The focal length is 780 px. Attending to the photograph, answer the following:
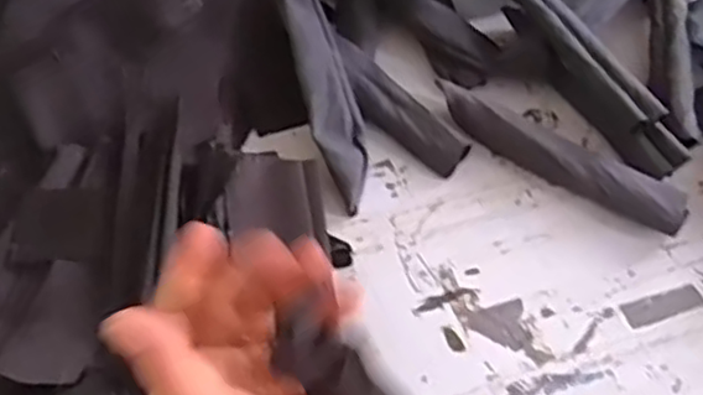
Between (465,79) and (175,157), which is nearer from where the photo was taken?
(175,157)

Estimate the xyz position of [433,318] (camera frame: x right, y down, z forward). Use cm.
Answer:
(5.0, 7.5, 49.0)

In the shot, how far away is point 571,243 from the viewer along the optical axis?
51.8 centimetres

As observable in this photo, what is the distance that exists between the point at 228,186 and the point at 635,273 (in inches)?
10.56

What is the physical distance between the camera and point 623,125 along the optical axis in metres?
0.544

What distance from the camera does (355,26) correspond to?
0.614 metres

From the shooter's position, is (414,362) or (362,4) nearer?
(414,362)

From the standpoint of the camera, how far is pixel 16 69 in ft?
1.811

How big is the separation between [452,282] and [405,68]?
0.188 metres

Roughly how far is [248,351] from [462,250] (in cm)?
20.0

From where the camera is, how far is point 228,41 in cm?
58.0

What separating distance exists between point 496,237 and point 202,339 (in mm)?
236

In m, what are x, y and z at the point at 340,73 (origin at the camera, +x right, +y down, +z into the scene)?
(-0.008, -0.091, 0.565)

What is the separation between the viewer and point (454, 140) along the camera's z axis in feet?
1.786

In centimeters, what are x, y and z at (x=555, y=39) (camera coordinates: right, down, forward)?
(14.7, -11.5, 56.4)

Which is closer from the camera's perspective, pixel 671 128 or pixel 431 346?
pixel 431 346

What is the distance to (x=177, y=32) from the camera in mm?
566

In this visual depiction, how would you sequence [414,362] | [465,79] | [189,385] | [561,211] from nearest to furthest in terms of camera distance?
[189,385]
[414,362]
[561,211]
[465,79]

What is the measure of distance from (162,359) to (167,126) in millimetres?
262

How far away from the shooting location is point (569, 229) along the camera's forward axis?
0.525m

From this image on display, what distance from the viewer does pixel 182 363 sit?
305 millimetres

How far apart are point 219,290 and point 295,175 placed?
180 mm

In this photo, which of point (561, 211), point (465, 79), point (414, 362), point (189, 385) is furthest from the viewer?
point (465, 79)
